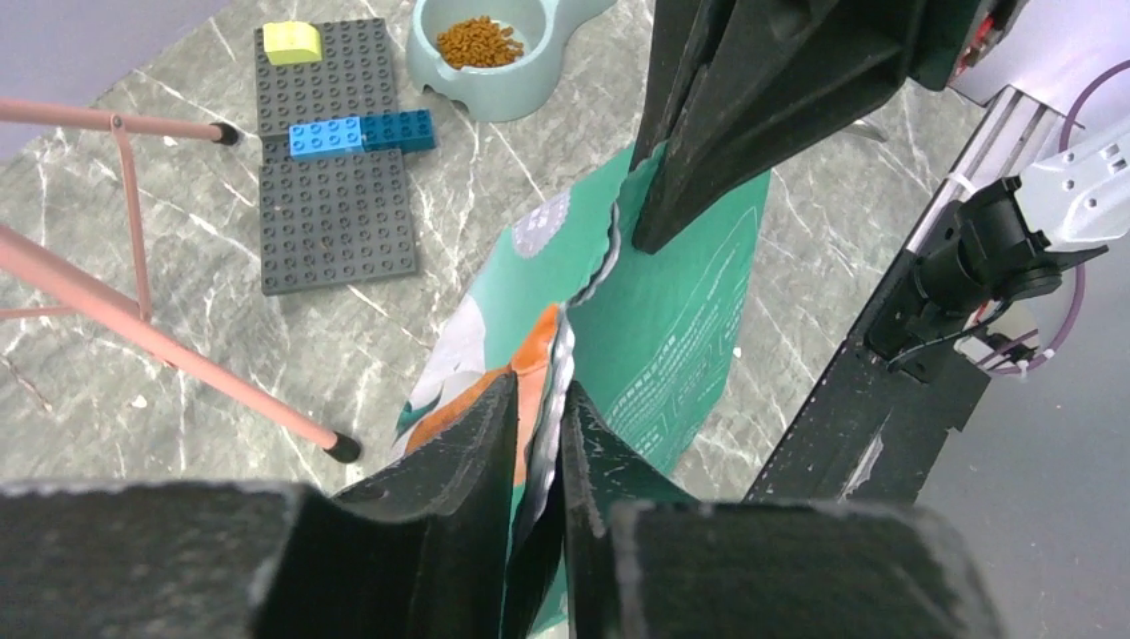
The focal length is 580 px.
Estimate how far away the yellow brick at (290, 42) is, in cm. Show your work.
True size ≈ 5.0 cm
Endpoints: (264, 45), (319, 40)
Apparent size = √((319 − 264)² + (45 − 40)²) = 55 px
Depth = focal length × true size ÷ apparent size = 580 × 5.0 ÷ 55 = 52.7 cm
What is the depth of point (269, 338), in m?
0.486
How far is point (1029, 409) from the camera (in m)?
0.518
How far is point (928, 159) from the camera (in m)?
0.608
